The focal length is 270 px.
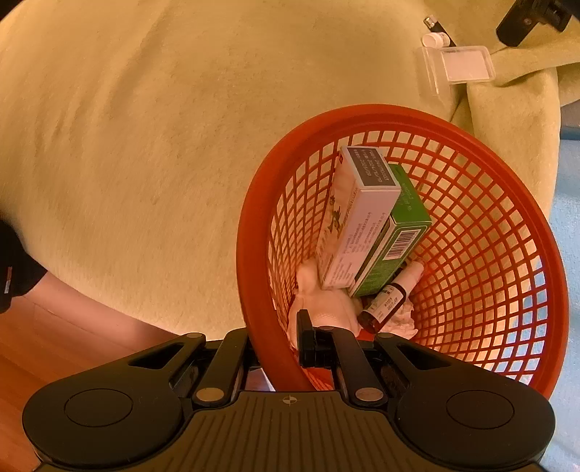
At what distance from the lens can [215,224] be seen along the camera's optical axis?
26.9 centimetres

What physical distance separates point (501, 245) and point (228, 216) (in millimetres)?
248

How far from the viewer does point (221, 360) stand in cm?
7.3

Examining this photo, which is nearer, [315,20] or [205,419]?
[205,419]

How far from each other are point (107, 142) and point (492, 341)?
385 mm

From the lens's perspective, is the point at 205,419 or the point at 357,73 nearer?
the point at 205,419

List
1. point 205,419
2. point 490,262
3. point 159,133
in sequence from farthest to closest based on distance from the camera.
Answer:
point 159,133 → point 490,262 → point 205,419

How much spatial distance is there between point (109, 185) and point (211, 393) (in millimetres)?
249

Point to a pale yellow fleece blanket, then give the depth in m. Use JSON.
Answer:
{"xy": [163, 145], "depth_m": 0.236}

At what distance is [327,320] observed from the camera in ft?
0.645

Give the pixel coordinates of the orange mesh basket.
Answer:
(362, 120)

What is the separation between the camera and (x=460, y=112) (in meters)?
0.322

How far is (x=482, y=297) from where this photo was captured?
174 millimetres

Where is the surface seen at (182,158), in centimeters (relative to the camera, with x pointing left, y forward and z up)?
(9.2, 24.5, 8.9)

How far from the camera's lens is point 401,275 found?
206 mm

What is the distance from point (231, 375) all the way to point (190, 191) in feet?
0.728

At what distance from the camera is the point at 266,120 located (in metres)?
0.257

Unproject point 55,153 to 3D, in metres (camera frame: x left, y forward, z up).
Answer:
(0.223, 0.196, 0.099)

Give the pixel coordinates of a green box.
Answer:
[394,232]

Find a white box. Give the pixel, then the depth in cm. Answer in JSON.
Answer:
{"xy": [357, 217], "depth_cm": 14.9}

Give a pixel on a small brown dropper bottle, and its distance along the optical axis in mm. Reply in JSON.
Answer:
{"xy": [386, 301], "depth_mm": 199}

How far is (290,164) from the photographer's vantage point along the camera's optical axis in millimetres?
119
